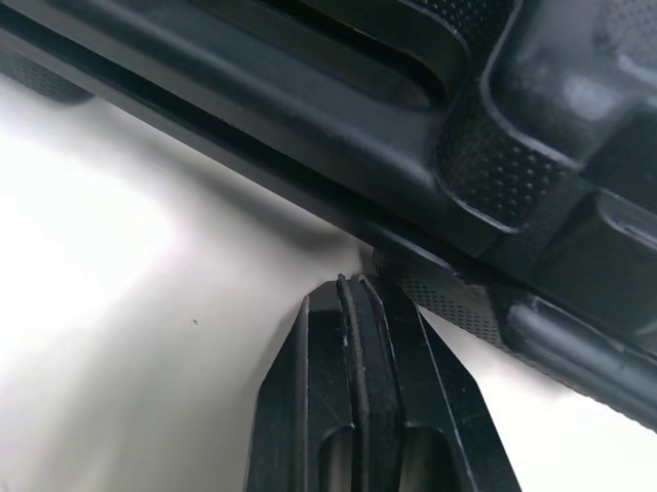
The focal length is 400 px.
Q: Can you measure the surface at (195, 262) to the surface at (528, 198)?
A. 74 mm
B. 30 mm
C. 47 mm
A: A.
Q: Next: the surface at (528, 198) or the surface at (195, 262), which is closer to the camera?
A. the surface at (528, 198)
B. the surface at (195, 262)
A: A.
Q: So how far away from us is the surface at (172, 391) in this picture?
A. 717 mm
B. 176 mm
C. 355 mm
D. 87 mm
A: D.
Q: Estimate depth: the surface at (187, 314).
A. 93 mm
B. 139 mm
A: A.
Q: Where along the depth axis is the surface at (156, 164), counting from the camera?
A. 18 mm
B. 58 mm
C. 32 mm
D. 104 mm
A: D.
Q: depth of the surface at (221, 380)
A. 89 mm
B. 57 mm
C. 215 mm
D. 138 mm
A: A.
